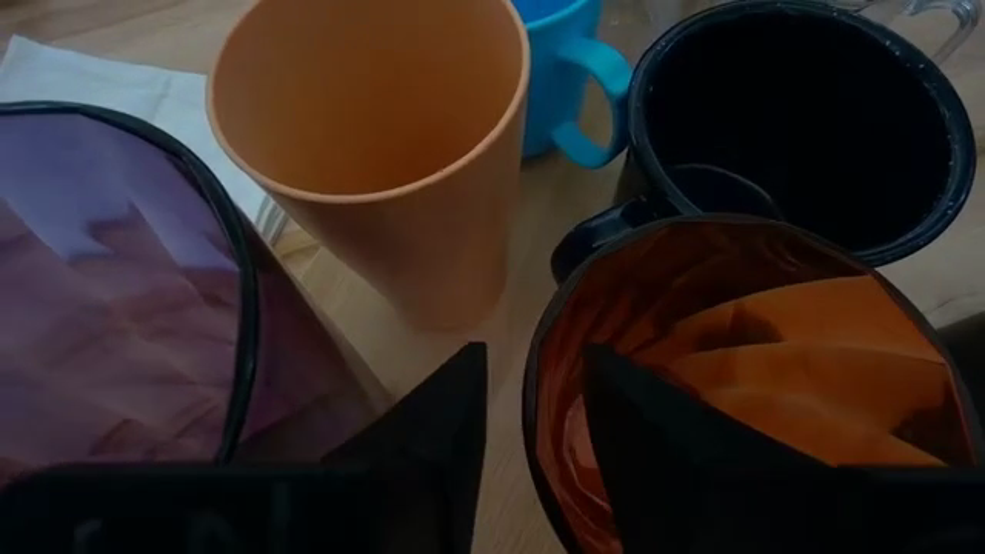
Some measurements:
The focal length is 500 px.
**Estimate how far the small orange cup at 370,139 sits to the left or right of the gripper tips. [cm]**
left: 5.4 centimetres

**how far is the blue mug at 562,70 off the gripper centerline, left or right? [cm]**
right: 1.5 centimetres

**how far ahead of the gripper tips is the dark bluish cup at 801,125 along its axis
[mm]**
around 112 millimetres

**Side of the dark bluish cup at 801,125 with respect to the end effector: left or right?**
right

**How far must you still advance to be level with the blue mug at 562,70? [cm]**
around 11.2 centimetres

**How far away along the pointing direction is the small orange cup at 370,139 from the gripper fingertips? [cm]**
around 8.1 centimetres

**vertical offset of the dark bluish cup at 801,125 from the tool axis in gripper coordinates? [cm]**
up: 4.7 centimetres

